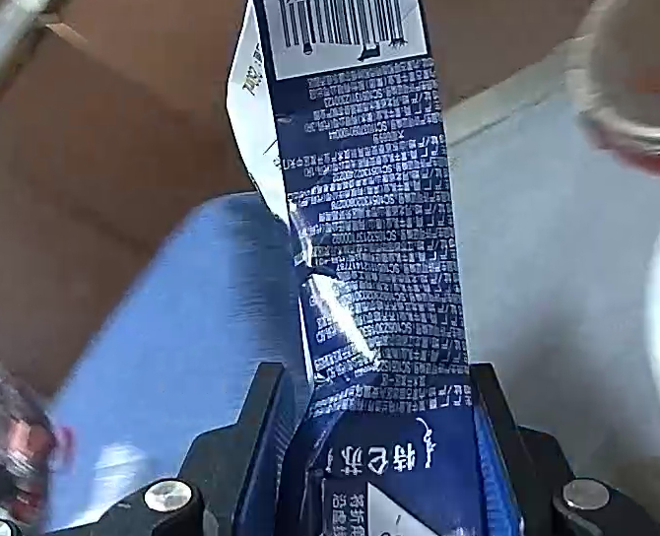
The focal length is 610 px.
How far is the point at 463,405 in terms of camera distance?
110mm

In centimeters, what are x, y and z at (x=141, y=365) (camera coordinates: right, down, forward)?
(-16.3, 8.5, 50.3)

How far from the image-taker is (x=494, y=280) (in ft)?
2.921

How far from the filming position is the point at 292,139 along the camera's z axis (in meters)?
0.129

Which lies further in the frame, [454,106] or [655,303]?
[454,106]

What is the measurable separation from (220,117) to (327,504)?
3.665ft

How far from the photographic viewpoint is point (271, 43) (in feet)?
0.410

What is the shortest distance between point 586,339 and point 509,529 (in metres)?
0.710

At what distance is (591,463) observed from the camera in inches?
24.99

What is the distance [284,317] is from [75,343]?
0.613 metres

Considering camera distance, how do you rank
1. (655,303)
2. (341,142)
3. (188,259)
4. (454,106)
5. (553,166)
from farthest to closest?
(454,106) → (553,166) → (188,259) → (655,303) → (341,142)

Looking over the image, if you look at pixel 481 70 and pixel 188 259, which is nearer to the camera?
pixel 188 259

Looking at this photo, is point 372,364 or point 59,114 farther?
point 59,114

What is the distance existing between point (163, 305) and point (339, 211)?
0.427 meters

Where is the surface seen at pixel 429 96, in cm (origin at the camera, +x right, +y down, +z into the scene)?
(2.1, -3.7, 12.5)

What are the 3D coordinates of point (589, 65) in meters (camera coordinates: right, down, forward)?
(0.254, -0.198, 0.535)

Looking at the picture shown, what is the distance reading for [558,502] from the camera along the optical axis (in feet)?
0.259

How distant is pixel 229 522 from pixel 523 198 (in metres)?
0.907

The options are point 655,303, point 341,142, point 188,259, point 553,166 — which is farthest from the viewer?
point 553,166

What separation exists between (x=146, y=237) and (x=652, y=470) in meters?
0.869

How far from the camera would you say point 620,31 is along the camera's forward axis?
0.552 metres

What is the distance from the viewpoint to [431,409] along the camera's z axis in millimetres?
110

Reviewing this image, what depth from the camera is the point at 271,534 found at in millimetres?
95
